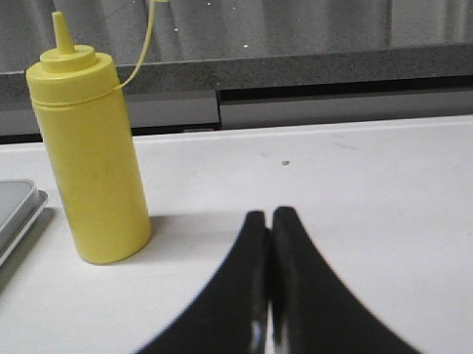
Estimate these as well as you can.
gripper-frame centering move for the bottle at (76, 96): 13.9cm to the left, 3.5cm down.
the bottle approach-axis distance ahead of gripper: 21.9cm.
